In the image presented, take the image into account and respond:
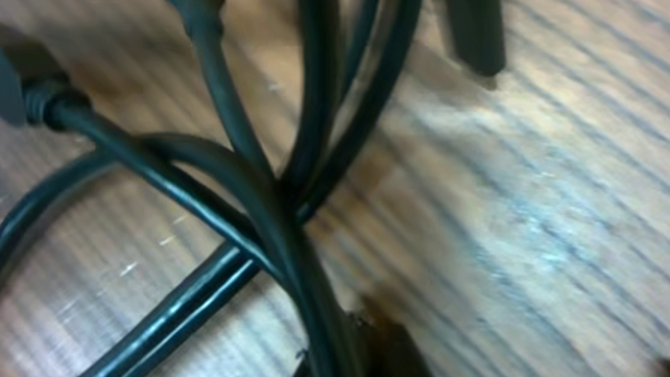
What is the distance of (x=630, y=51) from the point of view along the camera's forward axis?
100 mm

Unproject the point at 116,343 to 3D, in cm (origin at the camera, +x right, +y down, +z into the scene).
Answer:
(-4.6, 3.3, 10.8)

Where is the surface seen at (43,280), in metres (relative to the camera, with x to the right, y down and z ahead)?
(-0.063, 0.020, 0.112)

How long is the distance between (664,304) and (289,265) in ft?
0.251

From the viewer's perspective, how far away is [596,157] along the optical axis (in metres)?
0.099

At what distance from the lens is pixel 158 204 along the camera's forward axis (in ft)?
0.362

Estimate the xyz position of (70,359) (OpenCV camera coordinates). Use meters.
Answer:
(-0.056, 0.036, 0.109)

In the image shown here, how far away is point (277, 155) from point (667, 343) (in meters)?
0.090

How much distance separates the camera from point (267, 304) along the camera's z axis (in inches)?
4.12

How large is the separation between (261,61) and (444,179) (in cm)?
4.9

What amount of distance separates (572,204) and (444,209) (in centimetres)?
2.7

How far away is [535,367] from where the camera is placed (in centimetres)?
9.6

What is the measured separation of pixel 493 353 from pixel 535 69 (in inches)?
2.42

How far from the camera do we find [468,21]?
0.314 feet

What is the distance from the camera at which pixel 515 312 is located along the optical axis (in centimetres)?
9.8

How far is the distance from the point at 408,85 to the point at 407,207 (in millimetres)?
27

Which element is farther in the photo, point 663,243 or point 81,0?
point 81,0

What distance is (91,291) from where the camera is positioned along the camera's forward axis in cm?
11.0

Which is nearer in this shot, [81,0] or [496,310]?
[496,310]

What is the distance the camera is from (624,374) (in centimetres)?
9.3
